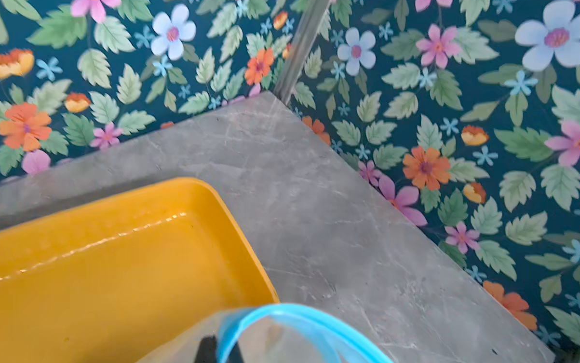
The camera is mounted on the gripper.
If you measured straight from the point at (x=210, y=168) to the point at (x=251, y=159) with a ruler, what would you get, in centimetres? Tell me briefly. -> About 9.3 cm, straight-line.
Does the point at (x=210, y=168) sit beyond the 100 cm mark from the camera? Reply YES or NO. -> NO
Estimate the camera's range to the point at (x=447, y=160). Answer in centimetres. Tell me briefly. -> Around 67.5 cm.
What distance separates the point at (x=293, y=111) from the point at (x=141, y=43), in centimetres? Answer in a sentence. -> My estimate is 45.9 cm.
